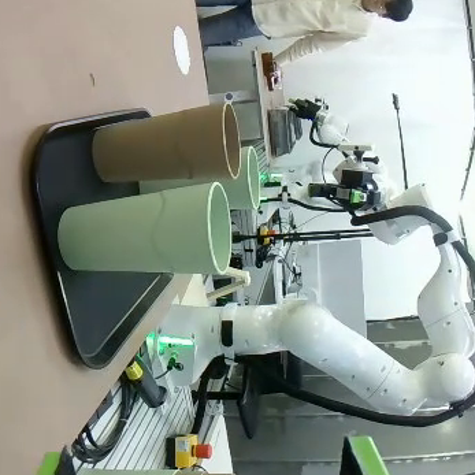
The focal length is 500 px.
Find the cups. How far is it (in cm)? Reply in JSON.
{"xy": [144, 229], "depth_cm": 42.8}
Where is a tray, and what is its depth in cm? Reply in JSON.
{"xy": [78, 318], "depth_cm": 52.0}
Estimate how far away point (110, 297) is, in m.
0.605
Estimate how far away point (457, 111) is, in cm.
297.4
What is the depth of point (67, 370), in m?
0.484
